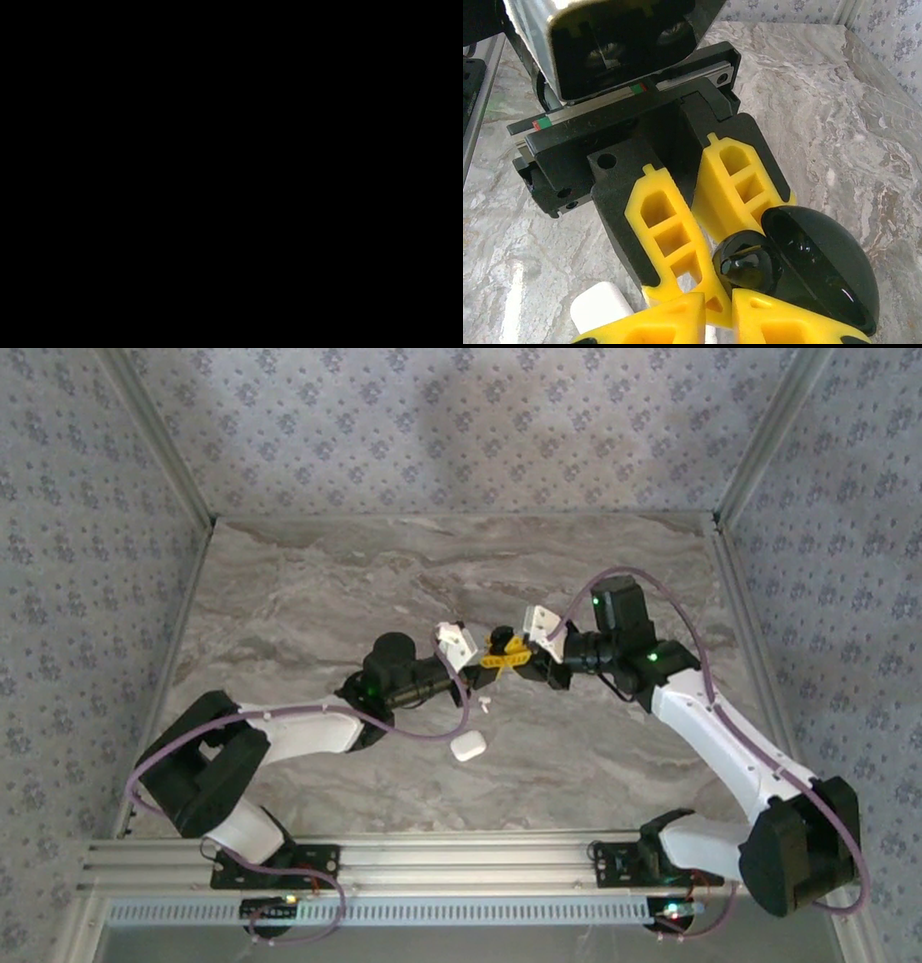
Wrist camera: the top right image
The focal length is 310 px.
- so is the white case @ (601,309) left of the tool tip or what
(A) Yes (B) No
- (A)
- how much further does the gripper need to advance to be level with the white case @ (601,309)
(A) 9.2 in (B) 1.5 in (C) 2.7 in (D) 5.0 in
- (D)
